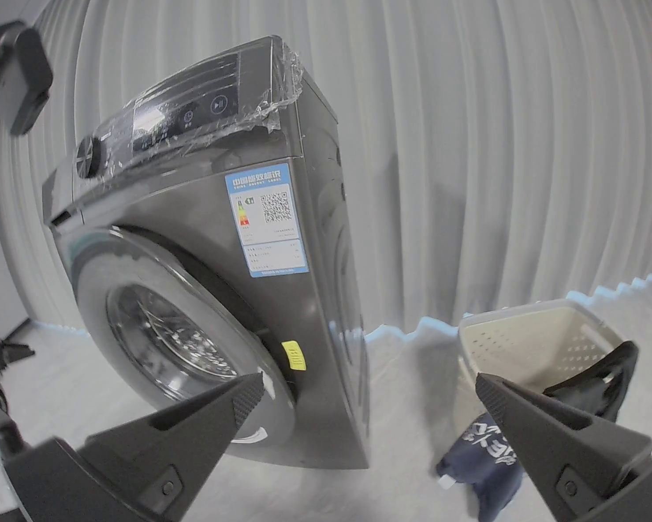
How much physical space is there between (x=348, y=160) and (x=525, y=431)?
76.4 cm

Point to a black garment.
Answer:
(597, 377)

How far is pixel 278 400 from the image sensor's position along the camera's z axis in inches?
11.06

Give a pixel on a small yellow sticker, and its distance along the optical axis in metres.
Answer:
[295, 354], 0.297 metres

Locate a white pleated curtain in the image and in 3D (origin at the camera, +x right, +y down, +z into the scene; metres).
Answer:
[487, 99], at (0.525, -0.559, 0.553)

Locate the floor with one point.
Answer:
(380, 504)

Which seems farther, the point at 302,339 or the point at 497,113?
the point at 497,113

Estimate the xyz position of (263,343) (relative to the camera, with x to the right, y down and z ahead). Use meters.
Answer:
(-0.086, 0.109, 0.298)

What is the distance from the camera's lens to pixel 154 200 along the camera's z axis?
24.0cm

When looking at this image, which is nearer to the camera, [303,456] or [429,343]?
[303,456]

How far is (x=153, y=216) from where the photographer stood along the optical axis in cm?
25.0

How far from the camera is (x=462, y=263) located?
29.46 inches

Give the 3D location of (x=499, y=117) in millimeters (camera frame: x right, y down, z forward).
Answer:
(562, -493, 553)

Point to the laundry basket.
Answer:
(530, 337)

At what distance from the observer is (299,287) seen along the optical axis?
25.3 cm

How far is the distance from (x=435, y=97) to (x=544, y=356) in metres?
0.900

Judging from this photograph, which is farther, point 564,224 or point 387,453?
point 564,224

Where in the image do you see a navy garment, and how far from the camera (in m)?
(482, 456), 0.280 m

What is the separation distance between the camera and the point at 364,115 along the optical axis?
67.9 cm

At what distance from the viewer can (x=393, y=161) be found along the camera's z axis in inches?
26.99

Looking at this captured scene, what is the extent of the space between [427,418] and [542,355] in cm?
40.4

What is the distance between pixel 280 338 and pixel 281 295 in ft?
0.218

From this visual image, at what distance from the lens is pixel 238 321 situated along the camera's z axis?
10.57 inches
